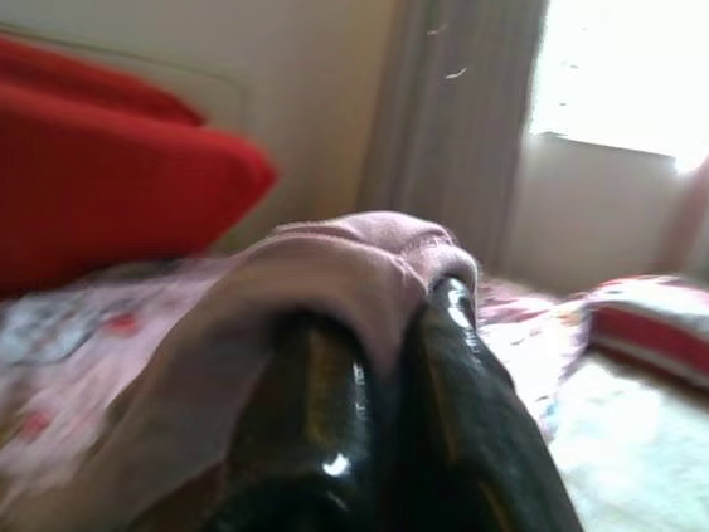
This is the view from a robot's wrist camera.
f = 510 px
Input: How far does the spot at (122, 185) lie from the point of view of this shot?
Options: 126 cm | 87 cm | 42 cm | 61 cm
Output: 87 cm
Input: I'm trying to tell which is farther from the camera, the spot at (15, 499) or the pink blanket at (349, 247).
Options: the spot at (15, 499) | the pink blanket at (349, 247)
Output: the spot at (15, 499)
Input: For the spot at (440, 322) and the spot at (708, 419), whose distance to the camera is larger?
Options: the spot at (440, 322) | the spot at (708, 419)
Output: the spot at (708, 419)
